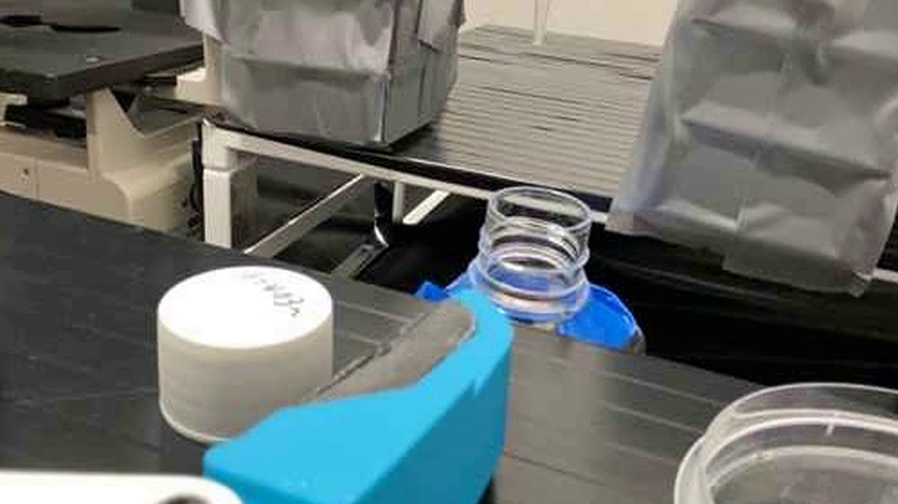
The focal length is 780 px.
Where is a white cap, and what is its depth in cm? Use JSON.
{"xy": [242, 333], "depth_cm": 16.9}
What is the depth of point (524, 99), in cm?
51.3
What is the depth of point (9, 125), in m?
0.479
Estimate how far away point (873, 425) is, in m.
0.179
